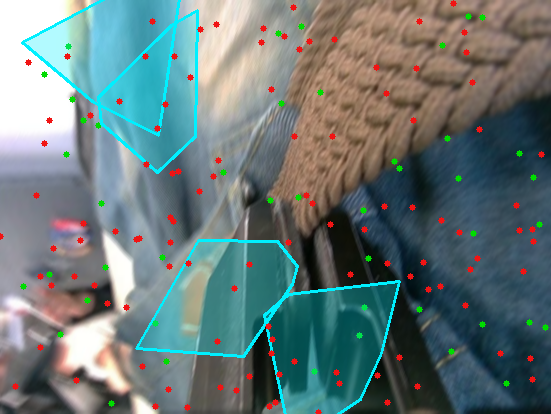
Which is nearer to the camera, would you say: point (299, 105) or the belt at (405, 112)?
The belt at (405, 112)
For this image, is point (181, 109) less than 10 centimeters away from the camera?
No
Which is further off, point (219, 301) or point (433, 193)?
Point (433, 193)
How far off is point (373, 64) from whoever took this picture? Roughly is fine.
Approximately 6 centimeters
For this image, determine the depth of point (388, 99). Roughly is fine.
Approximately 6 centimeters
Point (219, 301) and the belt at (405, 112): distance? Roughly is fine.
Approximately 5 centimeters
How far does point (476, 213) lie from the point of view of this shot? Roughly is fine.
Approximately 8 centimeters
